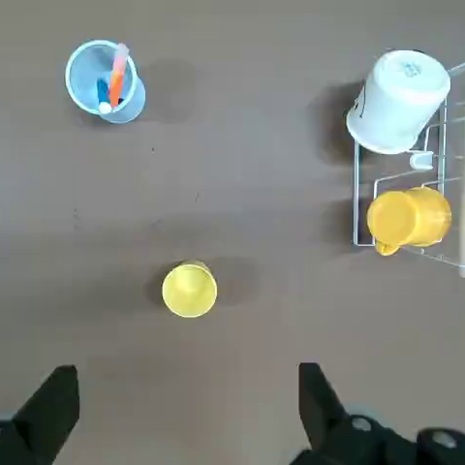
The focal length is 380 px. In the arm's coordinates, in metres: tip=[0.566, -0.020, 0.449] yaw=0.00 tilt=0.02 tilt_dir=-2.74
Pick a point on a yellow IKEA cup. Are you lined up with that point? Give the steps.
Yellow IKEA cup: pixel (415, 217)
Going straight down, the gripper lands at: (213, 234)
Gap right in the image ~ 0.231 m
Gap up in the image ~ 0.037 m
Image right, in the arm's axes = (cos(yaw), sin(yaw)) = (cos(0.00), sin(0.00)) = (1.000, 0.000)
Image up, in the arm's axes = (-sin(yaw), cos(yaw)) = (0.000, 1.000)
Move = gap right * image right + gap up * image up = 0.231 * (1.000, 0.000) + 0.037 * (0.000, 1.000) = (0.231, 0.037) m
Target = tip + move = (0.566, -0.020) + (0.231, 0.037) = (0.797, 0.017) m
Length of the move = sqrt(0.231**2 + 0.037**2) = 0.234 m
Lined up (within 0.02 m)? 0.234 >= 0.02, so no
